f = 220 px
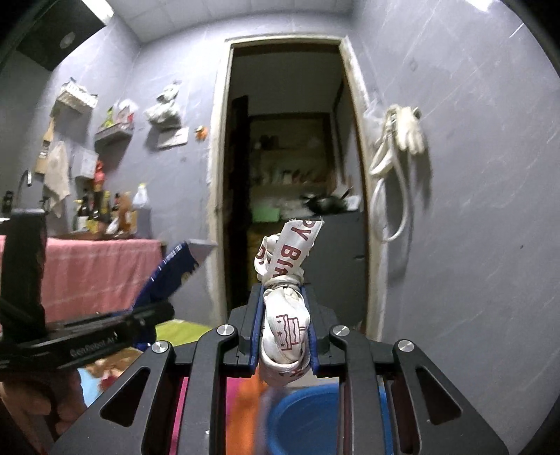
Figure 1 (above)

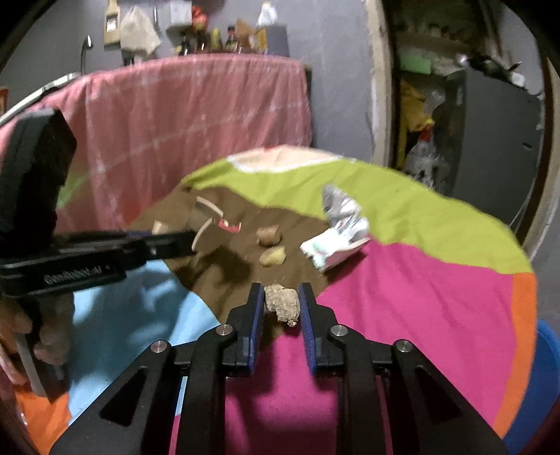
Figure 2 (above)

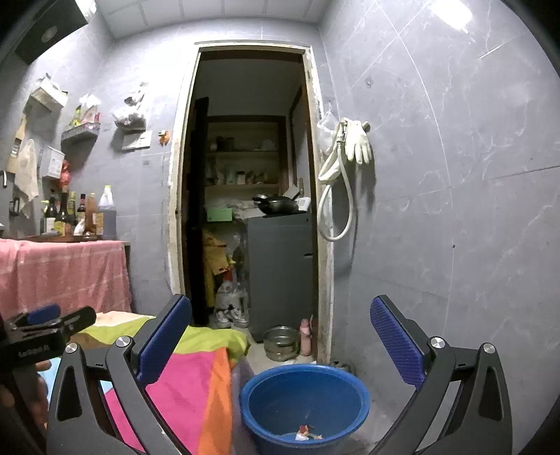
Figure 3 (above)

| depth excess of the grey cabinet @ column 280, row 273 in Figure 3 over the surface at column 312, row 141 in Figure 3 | 11.5 inches |
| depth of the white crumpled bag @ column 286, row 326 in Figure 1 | 3.4 inches |
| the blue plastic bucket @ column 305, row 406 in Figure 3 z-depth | 17.7 inches |
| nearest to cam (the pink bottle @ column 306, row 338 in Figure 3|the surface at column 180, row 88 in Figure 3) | the surface at column 180, row 88 in Figure 3 |
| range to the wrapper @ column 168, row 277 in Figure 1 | 6.8 inches |
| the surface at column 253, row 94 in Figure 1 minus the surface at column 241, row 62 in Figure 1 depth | 19.7 inches |
